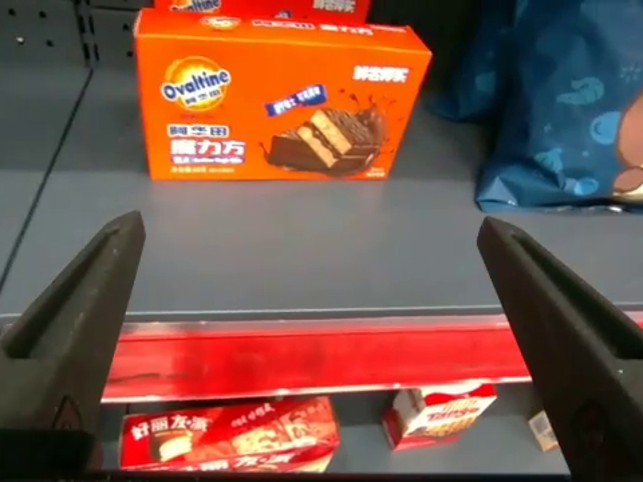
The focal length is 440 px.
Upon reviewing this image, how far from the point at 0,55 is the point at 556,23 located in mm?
455

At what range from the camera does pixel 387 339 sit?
0.832ft

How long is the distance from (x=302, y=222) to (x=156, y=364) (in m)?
0.13

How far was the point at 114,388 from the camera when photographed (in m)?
0.22

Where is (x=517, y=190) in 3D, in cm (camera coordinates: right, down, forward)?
(14.8, -3.8, 34.8)

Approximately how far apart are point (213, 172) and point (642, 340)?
0.27 m

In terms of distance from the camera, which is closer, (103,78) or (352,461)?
(103,78)

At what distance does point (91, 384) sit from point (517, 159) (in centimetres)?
33.8

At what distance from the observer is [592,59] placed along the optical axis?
304mm

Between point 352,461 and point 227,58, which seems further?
point 352,461

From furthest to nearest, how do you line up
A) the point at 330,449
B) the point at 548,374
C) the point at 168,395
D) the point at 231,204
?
the point at 330,449, the point at 231,204, the point at 168,395, the point at 548,374

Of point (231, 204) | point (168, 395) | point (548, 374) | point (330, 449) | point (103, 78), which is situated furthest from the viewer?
point (330, 449)

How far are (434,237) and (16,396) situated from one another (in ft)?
0.91

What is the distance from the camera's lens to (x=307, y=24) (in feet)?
0.92

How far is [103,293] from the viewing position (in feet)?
0.30

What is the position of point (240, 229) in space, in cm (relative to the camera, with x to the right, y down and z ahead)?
(-5.3, -0.8, 28.3)

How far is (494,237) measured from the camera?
0.392 feet

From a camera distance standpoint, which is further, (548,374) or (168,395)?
(168,395)

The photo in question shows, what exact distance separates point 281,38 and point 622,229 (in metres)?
0.29

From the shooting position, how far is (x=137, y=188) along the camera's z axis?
0.961 ft

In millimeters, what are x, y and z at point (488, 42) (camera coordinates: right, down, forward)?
(143, -173, 392)

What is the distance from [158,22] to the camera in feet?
0.81

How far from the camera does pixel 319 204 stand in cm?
31.5
